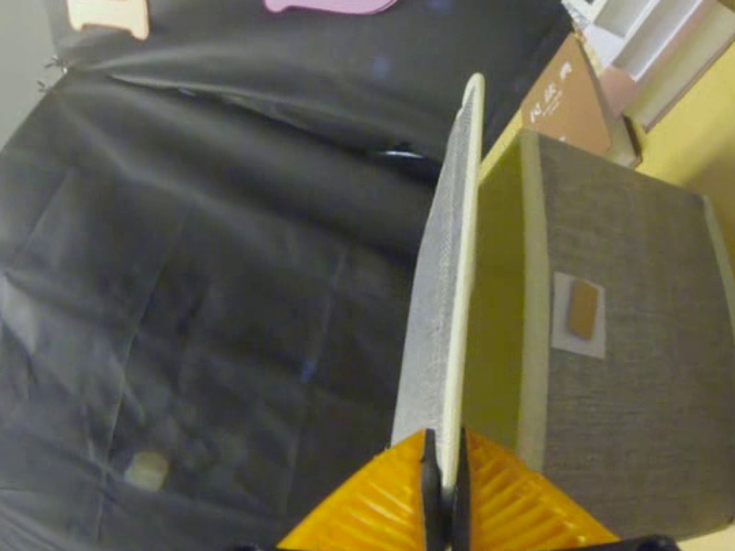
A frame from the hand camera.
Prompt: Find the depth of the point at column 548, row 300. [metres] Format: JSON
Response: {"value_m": 0.186}

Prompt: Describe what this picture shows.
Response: An orange gripper holds the edge of a grey fabric panel with pale trim, next to a grey fabric box-like object and a large black sheet.

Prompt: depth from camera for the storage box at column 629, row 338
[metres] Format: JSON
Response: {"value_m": 0.189}

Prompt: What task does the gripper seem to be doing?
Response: Gripping a grey fabric flap or lid

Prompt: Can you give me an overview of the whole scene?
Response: An orange gripper at the bottom is pinching a grey fabric panel with a pale edge, beside a grey box-like object that has a small brown and white tag. A wrinkled black sheet fills much of the left side. At the upper right, a brown item with white writing and some pale compartments sit on a yellowish surface.

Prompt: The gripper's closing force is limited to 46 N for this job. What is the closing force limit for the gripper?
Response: 46 N

